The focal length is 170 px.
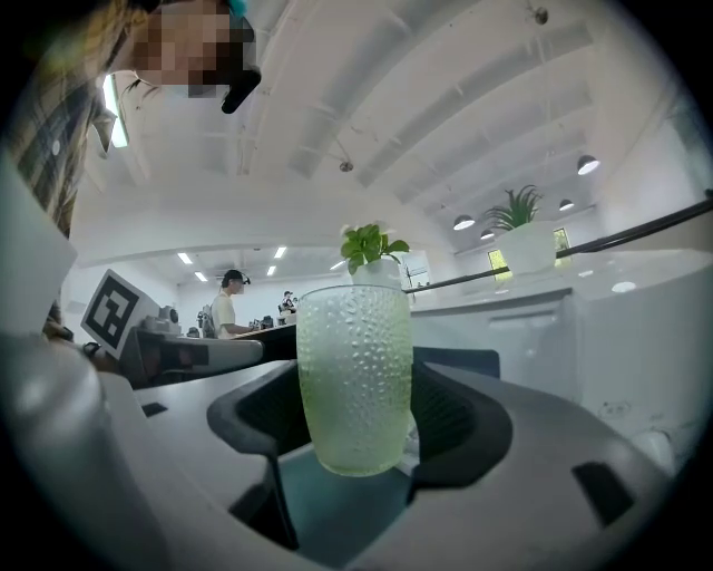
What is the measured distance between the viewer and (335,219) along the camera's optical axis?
131.48 inches

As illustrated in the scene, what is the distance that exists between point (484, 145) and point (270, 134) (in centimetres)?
386.0

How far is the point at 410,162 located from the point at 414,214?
1.793 metres

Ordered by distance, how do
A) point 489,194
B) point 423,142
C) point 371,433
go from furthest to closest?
point 489,194 > point 423,142 > point 371,433

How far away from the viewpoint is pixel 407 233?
453.5 centimetres

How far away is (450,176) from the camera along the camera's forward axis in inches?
126.83

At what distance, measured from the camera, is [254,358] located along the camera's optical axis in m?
0.150

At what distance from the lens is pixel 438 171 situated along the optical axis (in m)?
3.143

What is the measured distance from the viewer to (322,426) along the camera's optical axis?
0.071 metres

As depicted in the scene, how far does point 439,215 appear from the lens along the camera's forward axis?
4468 mm

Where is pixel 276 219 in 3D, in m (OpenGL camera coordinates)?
(-1.397, 1.091, -2.644)

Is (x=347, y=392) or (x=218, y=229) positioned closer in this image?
(x=347, y=392)

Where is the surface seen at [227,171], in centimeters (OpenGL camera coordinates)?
(-216.9, 185.6, -208.5)

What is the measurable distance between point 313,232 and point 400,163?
7.716 feet

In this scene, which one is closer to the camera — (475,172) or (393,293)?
(393,293)

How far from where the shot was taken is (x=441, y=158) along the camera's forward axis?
2.842m

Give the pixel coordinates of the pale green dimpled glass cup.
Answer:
(354, 374)

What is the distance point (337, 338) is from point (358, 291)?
2.4 centimetres
